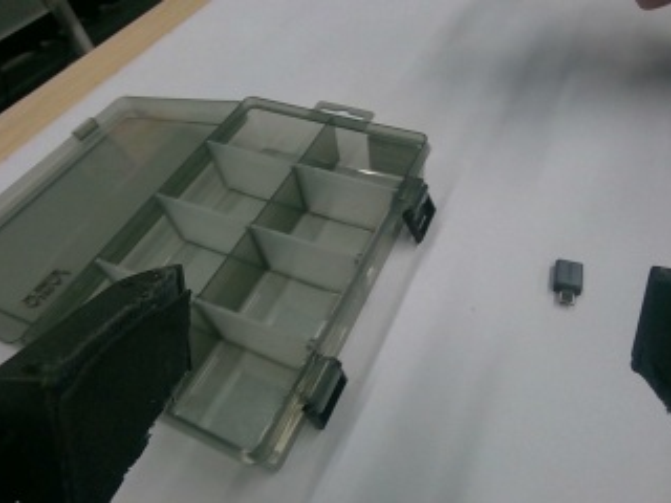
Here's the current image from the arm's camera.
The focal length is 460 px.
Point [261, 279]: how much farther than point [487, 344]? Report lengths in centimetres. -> Roughly 3.6 cm.
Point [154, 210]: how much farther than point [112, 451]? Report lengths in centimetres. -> Roughly 20.2 cm.
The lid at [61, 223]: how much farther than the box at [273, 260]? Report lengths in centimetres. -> Roughly 5.7 cm.
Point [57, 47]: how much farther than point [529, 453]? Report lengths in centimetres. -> Roughly 165.7 cm.
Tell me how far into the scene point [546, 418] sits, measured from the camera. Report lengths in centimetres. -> Roughly 20.6 cm.
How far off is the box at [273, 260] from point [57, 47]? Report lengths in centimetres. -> Roughly 206.9 cm.
